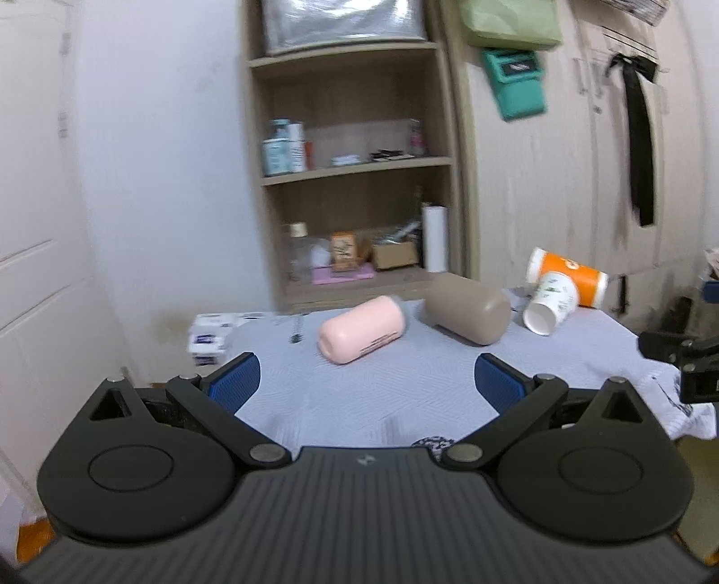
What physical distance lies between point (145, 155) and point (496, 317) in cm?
125.2

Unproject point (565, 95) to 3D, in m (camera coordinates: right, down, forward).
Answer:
(0.515, -0.463, 0.651)

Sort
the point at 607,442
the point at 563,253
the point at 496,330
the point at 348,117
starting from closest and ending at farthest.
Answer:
the point at 607,442, the point at 496,330, the point at 563,253, the point at 348,117

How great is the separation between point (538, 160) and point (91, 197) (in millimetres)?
1563

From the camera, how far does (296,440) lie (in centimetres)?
29.5

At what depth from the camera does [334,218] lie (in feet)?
3.493

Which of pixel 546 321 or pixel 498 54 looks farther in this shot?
pixel 498 54

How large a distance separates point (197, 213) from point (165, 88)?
0.506 meters

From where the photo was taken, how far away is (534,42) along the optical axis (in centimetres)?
52.3

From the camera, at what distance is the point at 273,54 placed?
2.110 feet

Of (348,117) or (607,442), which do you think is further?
(348,117)

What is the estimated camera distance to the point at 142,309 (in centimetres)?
118.6

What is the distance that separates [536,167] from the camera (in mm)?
716

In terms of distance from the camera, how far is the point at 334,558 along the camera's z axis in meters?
0.033

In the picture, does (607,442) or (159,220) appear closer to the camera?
(607,442)

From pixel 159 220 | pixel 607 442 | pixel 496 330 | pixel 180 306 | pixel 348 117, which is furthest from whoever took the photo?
pixel 180 306

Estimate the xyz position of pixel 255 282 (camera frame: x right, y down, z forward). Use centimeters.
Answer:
(-39.9, 2.5, 119.3)

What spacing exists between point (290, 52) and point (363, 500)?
2.779ft

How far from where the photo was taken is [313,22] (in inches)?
24.14

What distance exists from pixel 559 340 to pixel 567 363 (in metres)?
0.054

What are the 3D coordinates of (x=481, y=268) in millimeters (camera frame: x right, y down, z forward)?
(291, -19, 797)

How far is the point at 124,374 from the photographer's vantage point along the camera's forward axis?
1.144 meters

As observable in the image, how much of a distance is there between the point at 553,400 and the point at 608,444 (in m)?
0.030
